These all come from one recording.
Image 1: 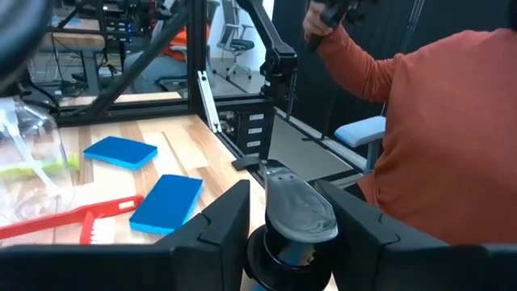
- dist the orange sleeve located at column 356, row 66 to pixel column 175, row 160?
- 47 cm
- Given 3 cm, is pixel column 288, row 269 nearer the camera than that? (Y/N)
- N
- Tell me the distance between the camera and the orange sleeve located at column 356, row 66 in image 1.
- 63 cm
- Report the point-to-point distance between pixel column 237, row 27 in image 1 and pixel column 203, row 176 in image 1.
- 363 cm
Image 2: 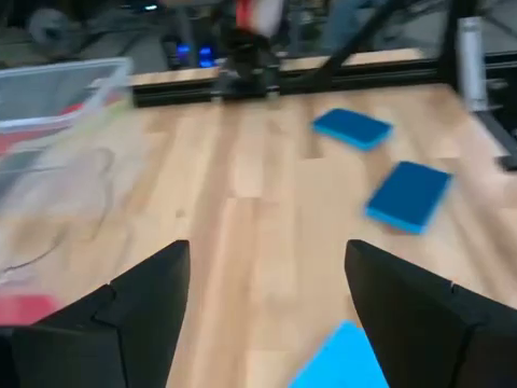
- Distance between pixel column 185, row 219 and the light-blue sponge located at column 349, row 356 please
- 25 cm
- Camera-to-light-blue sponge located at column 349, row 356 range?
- 27 cm
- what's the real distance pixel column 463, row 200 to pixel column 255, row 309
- 27 cm
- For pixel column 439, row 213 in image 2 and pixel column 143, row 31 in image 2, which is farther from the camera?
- pixel column 143, row 31 in image 2
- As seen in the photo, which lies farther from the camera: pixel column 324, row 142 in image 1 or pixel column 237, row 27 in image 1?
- pixel column 237, row 27 in image 1
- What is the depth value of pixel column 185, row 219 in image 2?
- 43 cm
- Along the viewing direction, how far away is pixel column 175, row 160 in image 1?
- 46 cm
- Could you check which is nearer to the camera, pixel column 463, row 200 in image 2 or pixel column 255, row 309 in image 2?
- pixel column 255, row 309 in image 2
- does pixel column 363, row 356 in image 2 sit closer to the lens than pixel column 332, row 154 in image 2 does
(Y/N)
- Y
